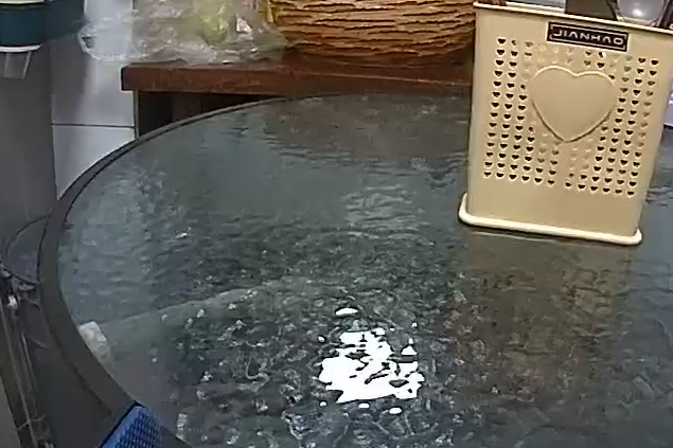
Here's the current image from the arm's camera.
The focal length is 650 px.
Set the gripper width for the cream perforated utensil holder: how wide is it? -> About 130 mm
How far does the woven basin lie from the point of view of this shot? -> About 957 mm
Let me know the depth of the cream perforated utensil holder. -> About 419 mm
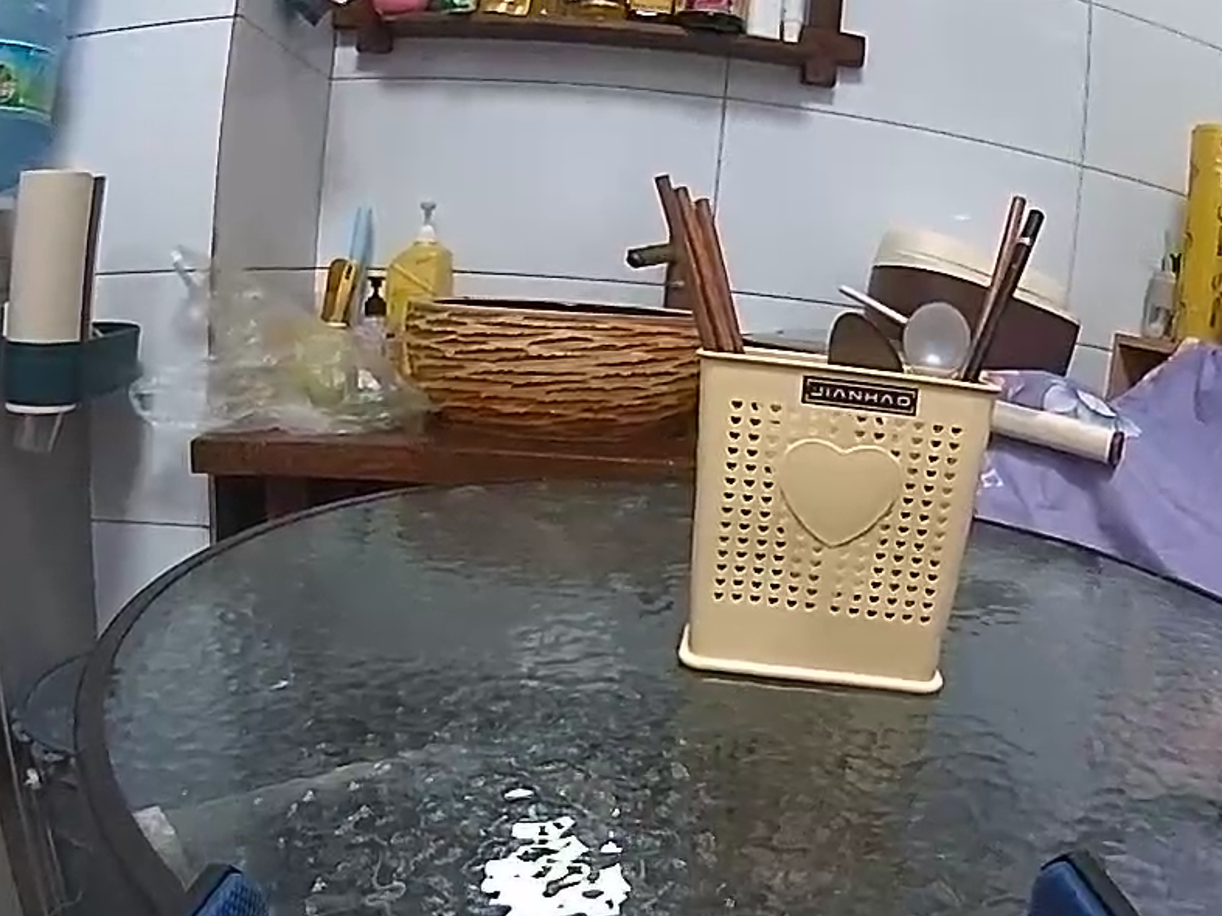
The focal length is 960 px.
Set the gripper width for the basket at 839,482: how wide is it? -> About 131 mm
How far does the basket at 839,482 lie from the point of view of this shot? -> About 434 mm
